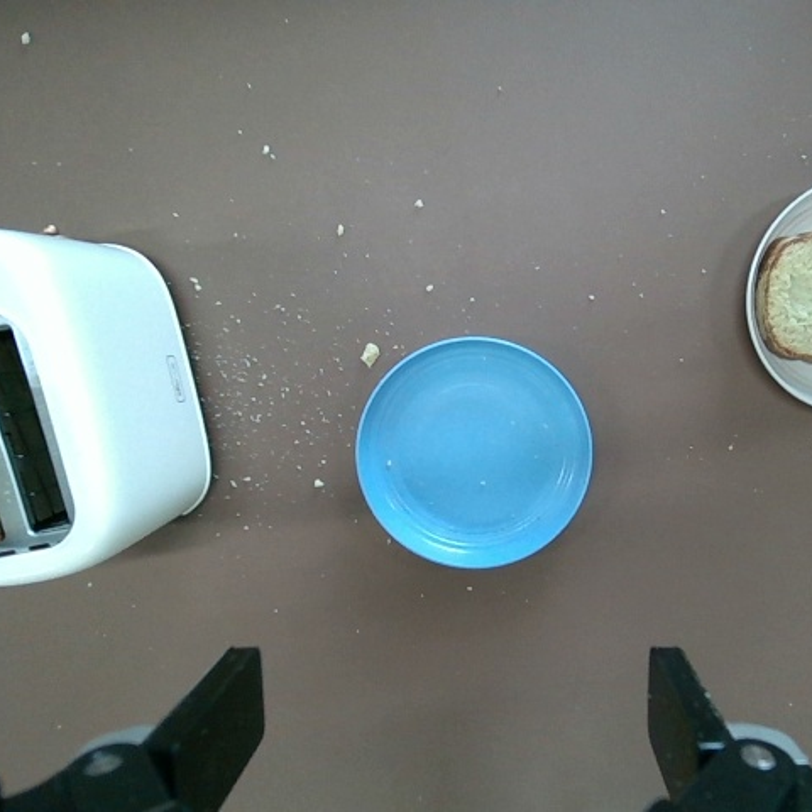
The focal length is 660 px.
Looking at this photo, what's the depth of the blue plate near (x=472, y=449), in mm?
568 mm.
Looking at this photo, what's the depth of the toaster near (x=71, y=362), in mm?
398 mm.
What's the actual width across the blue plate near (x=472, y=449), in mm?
198 mm.
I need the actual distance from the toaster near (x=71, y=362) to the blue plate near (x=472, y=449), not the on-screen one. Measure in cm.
29.9 cm.
